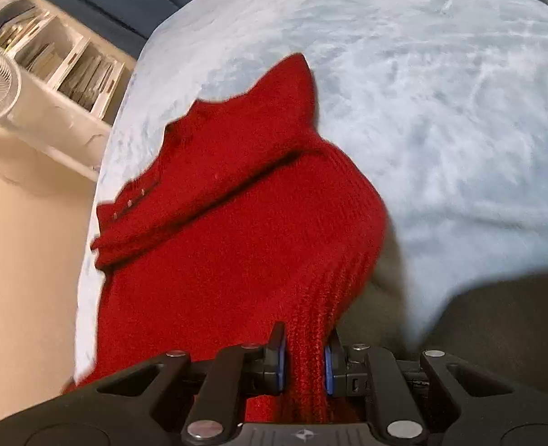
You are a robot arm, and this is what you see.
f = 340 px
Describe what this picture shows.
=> A dark gripper holds part of a red cloth or garment that is spread over pale blue fabric, with a white shelf-like structure in the upper left corner.
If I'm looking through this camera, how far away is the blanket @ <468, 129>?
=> That's 0.294 metres.
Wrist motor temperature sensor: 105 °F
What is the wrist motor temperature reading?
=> 105 °F
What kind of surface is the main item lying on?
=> A light blue bed-like fabric surface
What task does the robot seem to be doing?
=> It seems to be folding or picking up a red piece of cloth or clothing.
